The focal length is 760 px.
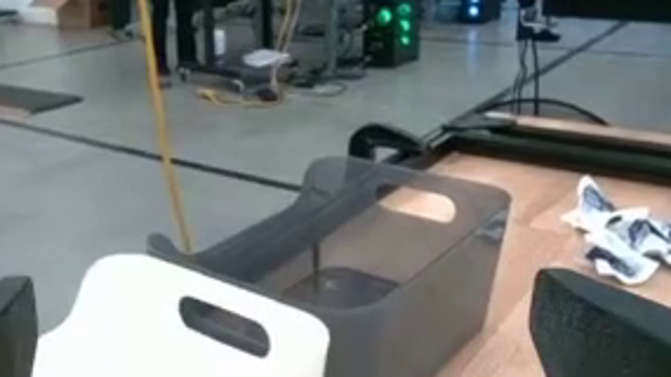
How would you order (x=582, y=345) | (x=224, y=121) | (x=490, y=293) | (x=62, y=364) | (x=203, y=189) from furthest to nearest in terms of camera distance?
(x=224, y=121) → (x=203, y=189) → (x=490, y=293) → (x=62, y=364) → (x=582, y=345)

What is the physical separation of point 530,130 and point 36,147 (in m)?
2.76

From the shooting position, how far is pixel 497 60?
192.79 inches

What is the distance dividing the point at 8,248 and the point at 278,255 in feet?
6.53

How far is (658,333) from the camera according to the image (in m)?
0.09

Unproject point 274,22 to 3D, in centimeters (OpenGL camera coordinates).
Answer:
(-37.7, 99.1, -452.4)

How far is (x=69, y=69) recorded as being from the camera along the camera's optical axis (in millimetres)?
4404

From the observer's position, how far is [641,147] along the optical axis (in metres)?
0.77

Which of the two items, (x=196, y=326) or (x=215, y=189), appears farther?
(x=215, y=189)

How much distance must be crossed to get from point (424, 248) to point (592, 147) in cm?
33.1

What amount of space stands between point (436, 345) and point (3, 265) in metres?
2.01

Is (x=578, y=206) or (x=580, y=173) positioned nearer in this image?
(x=578, y=206)

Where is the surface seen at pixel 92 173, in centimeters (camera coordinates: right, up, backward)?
(-95.3, 6.0, -288.6)

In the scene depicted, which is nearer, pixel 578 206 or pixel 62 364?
pixel 62 364

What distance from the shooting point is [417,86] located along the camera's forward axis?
425.5 cm

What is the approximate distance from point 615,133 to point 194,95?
346.3cm

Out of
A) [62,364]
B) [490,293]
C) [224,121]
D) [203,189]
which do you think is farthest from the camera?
[224,121]

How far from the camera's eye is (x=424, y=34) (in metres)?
5.32

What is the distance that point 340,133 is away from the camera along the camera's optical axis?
3450mm

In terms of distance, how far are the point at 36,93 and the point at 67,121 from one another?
0.66 m

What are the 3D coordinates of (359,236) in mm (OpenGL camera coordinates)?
(14, -34, -549)

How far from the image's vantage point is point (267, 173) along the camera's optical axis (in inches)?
117.03

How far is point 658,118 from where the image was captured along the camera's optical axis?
3.55 meters
